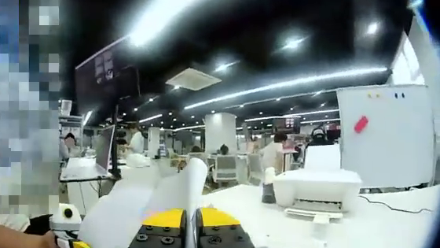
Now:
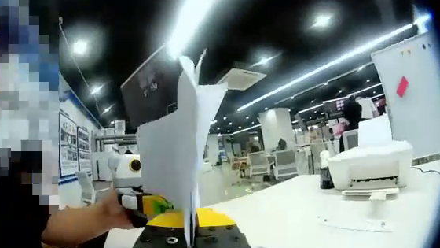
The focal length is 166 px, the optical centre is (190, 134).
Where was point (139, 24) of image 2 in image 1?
[111, 4]
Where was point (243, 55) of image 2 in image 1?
[203, 59]
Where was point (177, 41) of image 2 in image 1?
[142, 30]
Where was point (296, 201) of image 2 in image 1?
[238, 212]
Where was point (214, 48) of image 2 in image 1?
[177, 47]
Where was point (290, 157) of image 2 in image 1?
[230, 162]
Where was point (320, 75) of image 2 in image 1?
[276, 91]
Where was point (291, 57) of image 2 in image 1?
[250, 70]
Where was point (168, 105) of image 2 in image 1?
[121, 97]
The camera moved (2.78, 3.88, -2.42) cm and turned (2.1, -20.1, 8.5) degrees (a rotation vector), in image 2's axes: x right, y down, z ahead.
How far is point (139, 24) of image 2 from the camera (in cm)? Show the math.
Same point in image 1: (111, 4)
Lens distortion: too large to triangulate
Depth ≈ 194.0 cm
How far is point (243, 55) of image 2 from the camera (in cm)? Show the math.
Same point in image 1: (203, 59)
Lens distortion: too large to triangulate
Depth ≈ 290.6 cm
